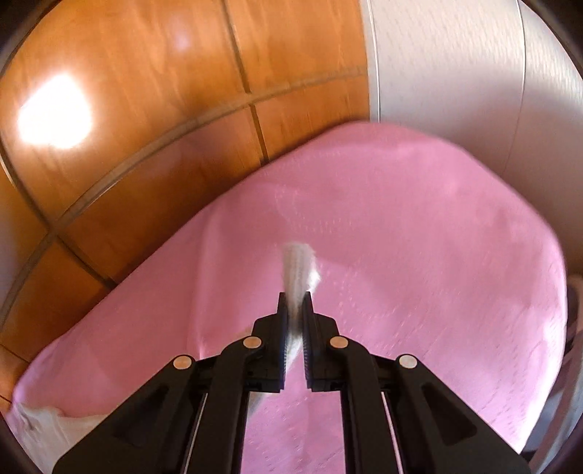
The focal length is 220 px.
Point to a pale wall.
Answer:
(456, 66)

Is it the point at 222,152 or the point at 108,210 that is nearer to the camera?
the point at 108,210

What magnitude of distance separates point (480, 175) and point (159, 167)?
1.925 ft

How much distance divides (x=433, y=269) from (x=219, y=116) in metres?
0.376

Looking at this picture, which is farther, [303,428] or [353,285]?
[353,285]

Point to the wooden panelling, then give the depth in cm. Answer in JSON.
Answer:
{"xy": [146, 109], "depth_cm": 22.0}

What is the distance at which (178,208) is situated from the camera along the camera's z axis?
338 millimetres

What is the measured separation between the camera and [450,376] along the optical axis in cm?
15.6

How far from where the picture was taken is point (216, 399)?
1.81 inches

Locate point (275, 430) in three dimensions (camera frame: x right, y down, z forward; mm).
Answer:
(-14, 166, 150)

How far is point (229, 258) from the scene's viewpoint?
0.255 m

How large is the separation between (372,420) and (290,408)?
16.2cm

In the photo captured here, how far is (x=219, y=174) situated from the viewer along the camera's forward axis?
1.192 ft

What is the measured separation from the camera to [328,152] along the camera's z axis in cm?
36.7

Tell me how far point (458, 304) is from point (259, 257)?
239 mm

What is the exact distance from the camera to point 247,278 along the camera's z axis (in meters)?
0.237

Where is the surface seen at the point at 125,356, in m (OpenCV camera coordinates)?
(-0.205, 0.140, 0.197)

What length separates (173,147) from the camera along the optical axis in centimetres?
28.3
